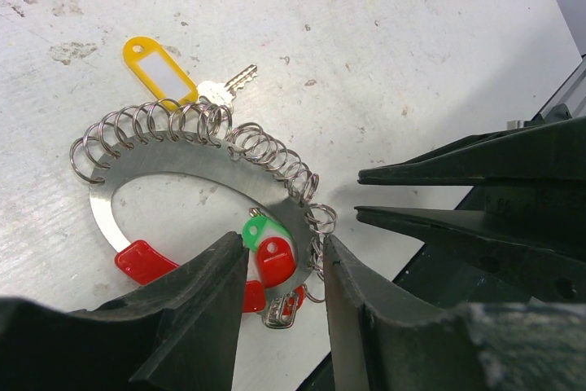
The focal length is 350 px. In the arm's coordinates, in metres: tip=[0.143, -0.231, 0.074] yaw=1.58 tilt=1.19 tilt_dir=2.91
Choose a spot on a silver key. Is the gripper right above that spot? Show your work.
Silver key: pixel (220, 93)
Where the gripper would land: (227, 250)
Gap right in the image ≈ -0.011 m
Gap up in the image ≈ 0.095 m
Image right, in the arm's axes = (cos(yaw), sin(yaw)) = (cos(1.58), sin(1.58)) = (-0.009, 1.000)
Image up, in the arm's axes = (-sin(yaw), cos(yaw)) = (-1.000, -0.009)
Move = gap right · image right + gap up · image up = -0.011 · (-0.009, 1.000) + 0.095 · (-1.000, -0.009) = (-0.095, -0.012) m
New position = tip + move = (0.143, -0.231) + (-0.095, -0.012) = (0.048, -0.243) m
Length of the move = √((-0.095)² + (-0.012)²) = 0.096 m
Lined up (within 0.02 m)? 0.096 ≥ 0.02, so no
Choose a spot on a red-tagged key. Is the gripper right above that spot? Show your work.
Red-tagged key: pixel (275, 265)
Where the gripper would land: (227, 250)
Gap right in the image ≈ 0.028 m
Gap up in the image ≈ -0.007 m
Image right, in the arm's axes = (cos(yaw), sin(yaw)) = (cos(1.58), sin(1.58)) = (-0.009, 1.000)
Image up, in the arm's axes = (-sin(yaw), cos(yaw)) = (-1.000, -0.009)
Move = gap right · image right + gap up · image up = 0.028 · (-0.009, 1.000) + (-0.007) · (-1.000, -0.009) = (0.007, 0.028) m
New position = tip + move = (0.143, -0.231) + (0.007, 0.028) = (0.150, -0.203) m
Length of the move = √(0.007² + 0.028²) = 0.029 m
Lined up (within 0.02 m)? 0.029 ≥ 0.02, so no
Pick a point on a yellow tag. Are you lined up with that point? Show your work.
Yellow tag: pixel (165, 79)
Where the gripper would land: (227, 250)
Gap right in the image ≈ -0.044 m
Gap up in the image ≈ 0.094 m
Image right, in the arm's axes = (cos(yaw), sin(yaw)) = (cos(1.58), sin(1.58)) = (-0.009, 1.000)
Image up, in the arm's axes = (-sin(yaw), cos(yaw)) = (-1.000, -0.009)
Move = gap right · image right + gap up · image up = -0.044 · (-0.009, 1.000) + 0.094 · (-1.000, -0.009) = (-0.094, -0.045) m
New position = tip + move = (0.143, -0.231) + (-0.094, -0.045) = (0.049, -0.276) m
Length of the move = √((-0.094)² + (-0.045)²) = 0.104 m
Lined up (within 0.02 m)? 0.104 ≥ 0.02, so no
